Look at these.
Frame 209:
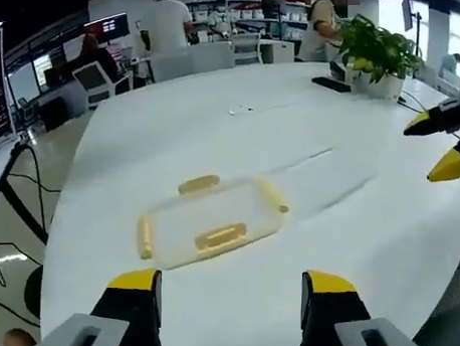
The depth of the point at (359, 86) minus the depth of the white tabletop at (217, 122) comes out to 20.1 centimeters.
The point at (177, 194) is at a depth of 32.6 centimeters.
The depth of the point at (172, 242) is 25.6 centimeters.
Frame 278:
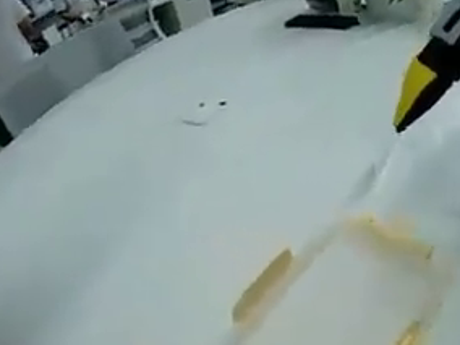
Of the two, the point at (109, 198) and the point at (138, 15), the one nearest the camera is the point at (109, 198).
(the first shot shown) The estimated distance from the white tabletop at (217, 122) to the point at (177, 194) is 25.4 centimeters.
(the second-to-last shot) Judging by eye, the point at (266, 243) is 24.6 centimeters from the camera.
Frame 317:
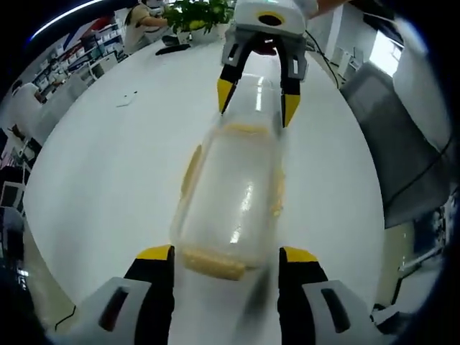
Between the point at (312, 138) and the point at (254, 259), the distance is 20.2 centimeters.
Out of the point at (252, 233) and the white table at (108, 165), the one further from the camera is the white table at (108, 165).
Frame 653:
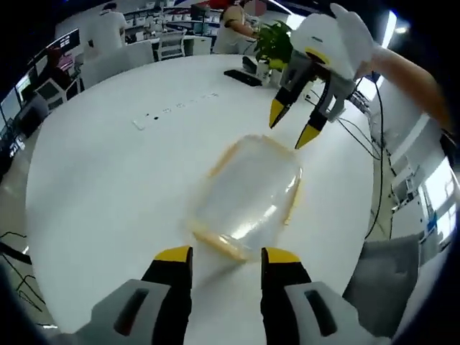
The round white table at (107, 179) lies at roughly 22.1 centimeters from the camera.
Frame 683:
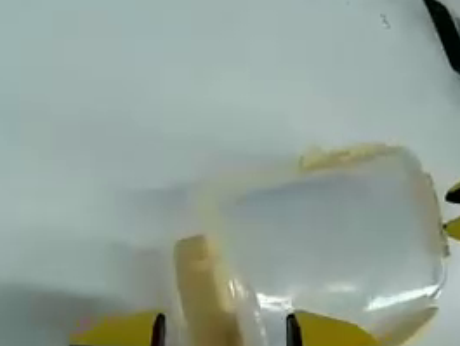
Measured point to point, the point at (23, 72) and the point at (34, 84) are 1.1 centimeters apart.
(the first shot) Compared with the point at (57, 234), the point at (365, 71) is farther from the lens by 33.9 centimeters.
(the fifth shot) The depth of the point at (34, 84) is 18.6 centimeters.
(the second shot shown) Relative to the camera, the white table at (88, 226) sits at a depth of 36.8 centimeters.
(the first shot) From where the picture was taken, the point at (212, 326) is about 17.1 centimeters away.
